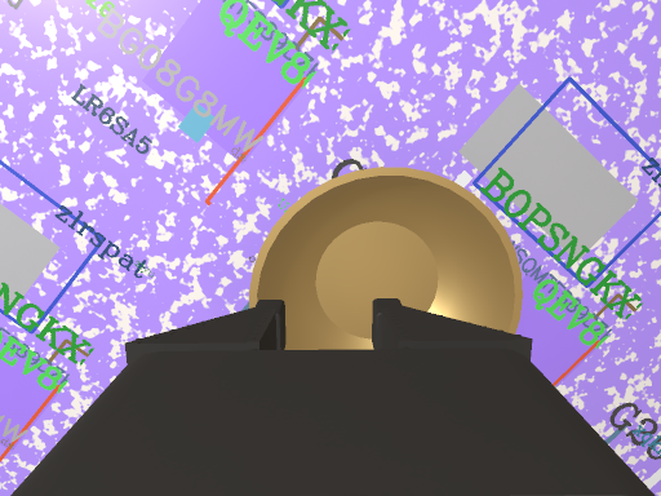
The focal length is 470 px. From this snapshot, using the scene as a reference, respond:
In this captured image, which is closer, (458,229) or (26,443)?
(458,229)

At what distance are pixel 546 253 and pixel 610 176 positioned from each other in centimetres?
4.2

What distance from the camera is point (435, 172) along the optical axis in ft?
0.658

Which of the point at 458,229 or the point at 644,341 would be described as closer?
the point at 458,229

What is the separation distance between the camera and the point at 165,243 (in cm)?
20.5

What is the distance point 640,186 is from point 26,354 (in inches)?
11.11

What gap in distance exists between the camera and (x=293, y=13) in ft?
0.609

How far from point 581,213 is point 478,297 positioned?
0.200 ft

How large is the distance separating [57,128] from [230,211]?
0.077 metres

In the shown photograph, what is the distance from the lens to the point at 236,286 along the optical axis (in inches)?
8.26

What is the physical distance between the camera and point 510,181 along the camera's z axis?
0.202 metres

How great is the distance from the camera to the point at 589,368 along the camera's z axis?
0.223 m

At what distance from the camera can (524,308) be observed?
0.706 feet

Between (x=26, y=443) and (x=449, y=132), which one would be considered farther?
(x=26, y=443)

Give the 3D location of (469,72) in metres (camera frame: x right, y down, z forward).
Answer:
(0.056, -0.071, 0.192)

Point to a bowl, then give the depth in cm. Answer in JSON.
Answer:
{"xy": [386, 256], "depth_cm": 20.4}

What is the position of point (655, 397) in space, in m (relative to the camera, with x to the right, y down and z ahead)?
(0.156, 0.072, 0.227)

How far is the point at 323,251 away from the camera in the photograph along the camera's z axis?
0.203m
